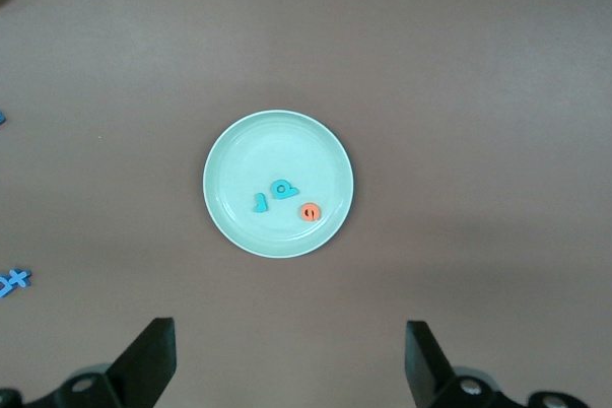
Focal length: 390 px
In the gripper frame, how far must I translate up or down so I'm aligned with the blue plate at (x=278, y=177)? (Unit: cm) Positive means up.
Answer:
2.9
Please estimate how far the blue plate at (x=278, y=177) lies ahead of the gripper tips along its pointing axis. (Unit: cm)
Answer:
37.8
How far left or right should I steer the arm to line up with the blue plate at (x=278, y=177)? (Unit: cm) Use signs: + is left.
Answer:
4.2
